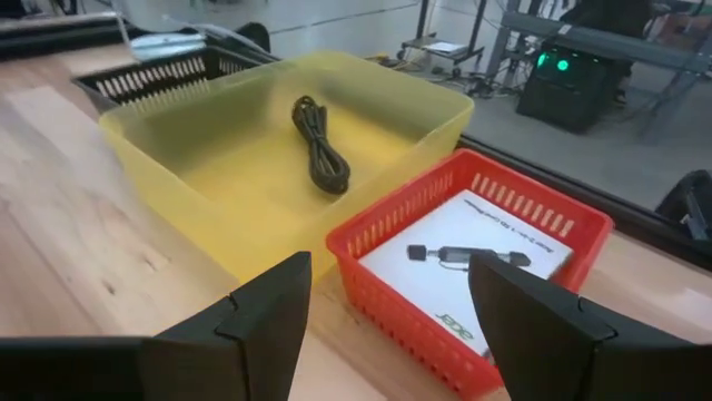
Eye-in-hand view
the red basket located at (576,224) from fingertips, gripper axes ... right: 5.4 inches, then down: 1.7 inches, then forward: 5.0 inches
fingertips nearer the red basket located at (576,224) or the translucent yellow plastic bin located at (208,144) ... the red basket
